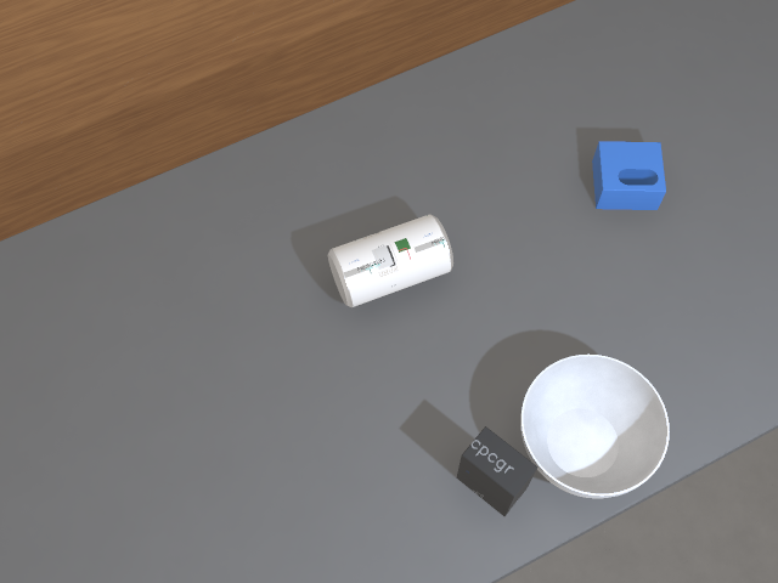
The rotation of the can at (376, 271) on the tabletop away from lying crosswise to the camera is 22°.
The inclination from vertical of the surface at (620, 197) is 0°.
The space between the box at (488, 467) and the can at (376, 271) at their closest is 186 mm.
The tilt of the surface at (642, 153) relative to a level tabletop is 0°.
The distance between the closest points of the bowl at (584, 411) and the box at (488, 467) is 4 mm.
